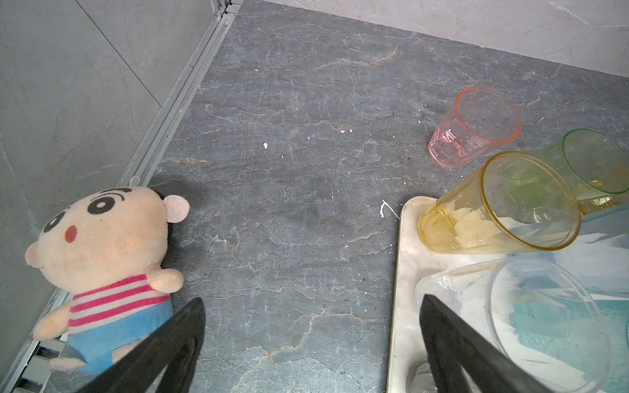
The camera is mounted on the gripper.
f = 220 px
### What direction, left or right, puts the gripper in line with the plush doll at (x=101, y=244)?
left

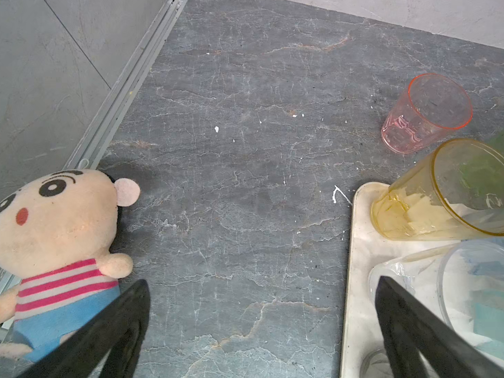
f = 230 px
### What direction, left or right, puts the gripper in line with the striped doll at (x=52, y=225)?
left

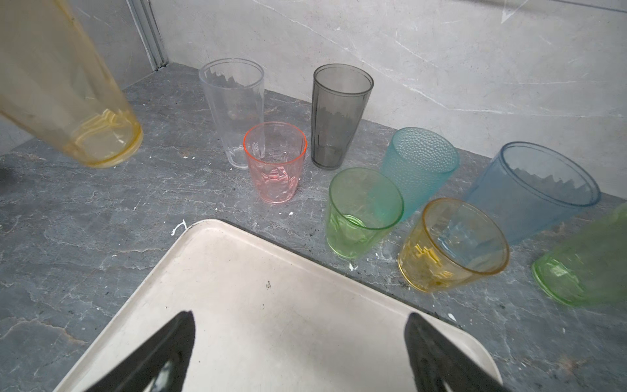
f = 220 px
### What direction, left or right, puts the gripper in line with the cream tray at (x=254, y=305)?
left

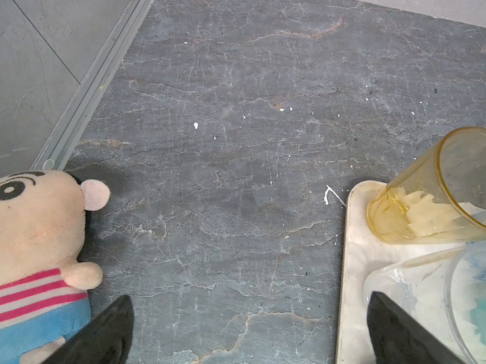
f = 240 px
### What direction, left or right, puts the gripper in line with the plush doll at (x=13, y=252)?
left

